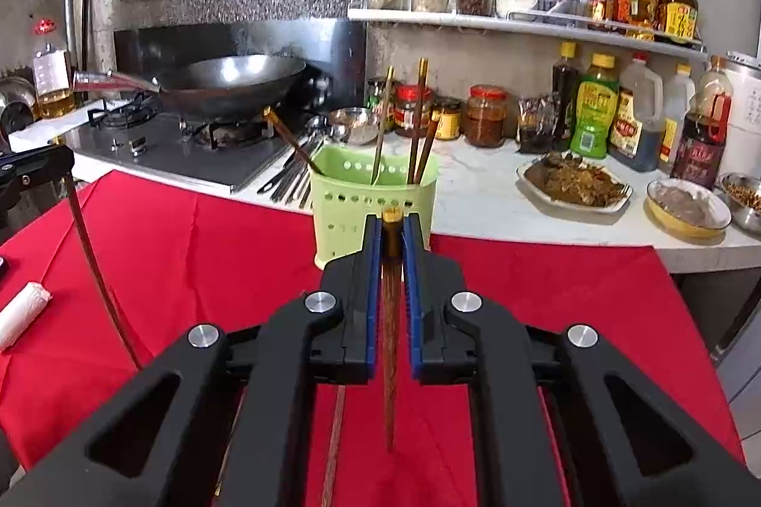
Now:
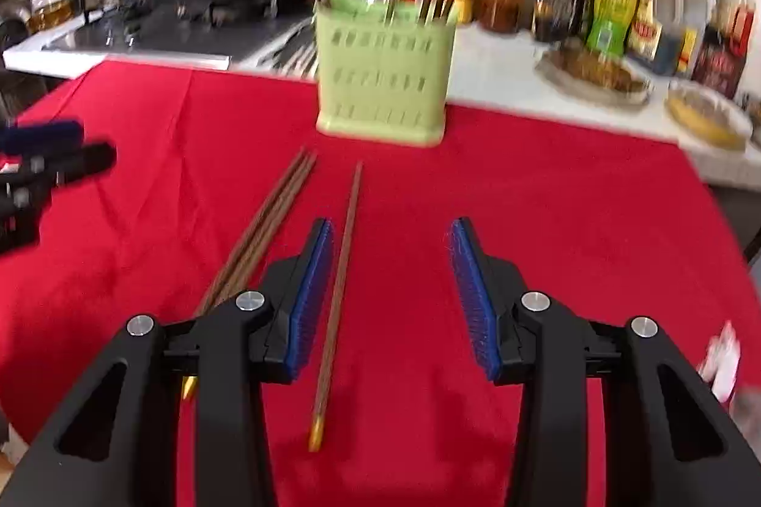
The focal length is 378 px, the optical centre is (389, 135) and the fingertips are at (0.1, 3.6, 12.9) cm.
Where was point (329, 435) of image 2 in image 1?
out of view
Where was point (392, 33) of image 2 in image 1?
[378, 196]
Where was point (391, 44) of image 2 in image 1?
[378, 202]
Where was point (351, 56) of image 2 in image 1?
[342, 211]
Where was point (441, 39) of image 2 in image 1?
[422, 196]
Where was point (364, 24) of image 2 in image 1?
[353, 188]
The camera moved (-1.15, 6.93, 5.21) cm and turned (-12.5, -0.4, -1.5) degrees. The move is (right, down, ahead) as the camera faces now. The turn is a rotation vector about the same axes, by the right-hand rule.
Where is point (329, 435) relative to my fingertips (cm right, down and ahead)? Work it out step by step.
Same point in image 1: out of view, so can't triangulate
Depth ≈ 15.9 cm
Right of the camera ≈ -3.4 cm
Down from the camera ≈ 16.7 cm
From the fingertips = (right, down, depth) - fingertips = (-3.4, 16.7, 15.9) - (0.1, 3.6, 12.9) = (-3.5, 13.1, 3.0) cm
If I closed now, would that point be between the fingertips? no
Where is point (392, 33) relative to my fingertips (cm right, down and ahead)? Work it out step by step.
Same point in image 1: (378, 196)
Lens distortion: small
With the camera's turn undone = (378, 196) rotated by (12.5, 0.4, 1.5) degrees = (380, 113)
Disparity in y = 113 - 33 = 80 px
Pixels from centre = 113 - 135 = -22 px
Depth = (focal length · move down - pixels from centre · move ahead) / disparity = (378 · 6.93 - (-22) · 5.21) / 80 = (2619.54 - (-114.62)) / 80 = 2734.16 / 80 = 34.2 cm
Right of the camera ≈ 0.2 cm
Down from the camera ≈ -9.4 cm
From the fingertips = (right, down, depth) - fingertips = (0.2, -9.4, 34.2) - (0.1, 3.6, 12.9) = (0.1, -13.0, 21.3) cm
If I closed now, would that point be between the fingertips? no
